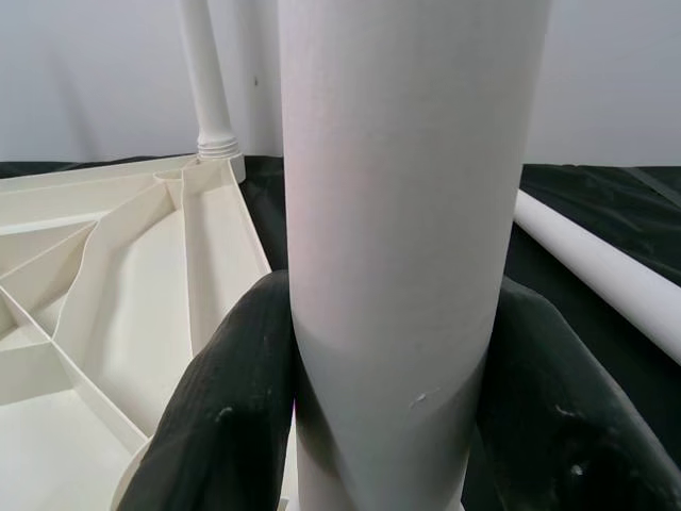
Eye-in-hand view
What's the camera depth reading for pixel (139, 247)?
Approximately 38.3 centimetres.
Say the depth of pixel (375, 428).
About 6.7 centimetres from the camera.
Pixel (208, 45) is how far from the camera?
Its depth is about 47.8 centimetres.
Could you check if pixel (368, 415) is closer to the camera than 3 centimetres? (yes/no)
No
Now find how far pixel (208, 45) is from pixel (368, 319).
Around 50.3 centimetres, point to point.
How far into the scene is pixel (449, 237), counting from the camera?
5.7 centimetres.
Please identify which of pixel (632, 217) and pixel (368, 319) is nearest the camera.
Pixel (368, 319) sits closer.
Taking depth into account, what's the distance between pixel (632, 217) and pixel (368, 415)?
I'd say 50.7 centimetres.
